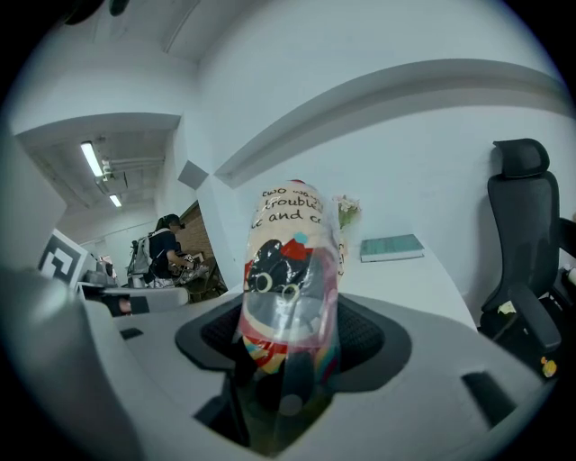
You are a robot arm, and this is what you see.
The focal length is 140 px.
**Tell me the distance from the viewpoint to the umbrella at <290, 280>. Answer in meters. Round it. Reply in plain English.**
From where the picture was taken, the umbrella at <290, 280> is about 0.06 m away.

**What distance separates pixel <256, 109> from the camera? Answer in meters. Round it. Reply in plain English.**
Pixel <256, 109> lies at roughly 0.61 m from the camera.

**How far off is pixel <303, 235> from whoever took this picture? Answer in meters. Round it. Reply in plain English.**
Looking through the camera, pixel <303, 235> is about 0.08 m away.

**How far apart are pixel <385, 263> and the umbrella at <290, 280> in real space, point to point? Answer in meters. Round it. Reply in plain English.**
The segment joining pixel <385, 263> and the umbrella at <290, 280> has a length of 0.54 m.

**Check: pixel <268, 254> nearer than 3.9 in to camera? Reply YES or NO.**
YES.

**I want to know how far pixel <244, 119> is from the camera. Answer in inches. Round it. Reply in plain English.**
The range from the camera to pixel <244, 119> is 26 in.

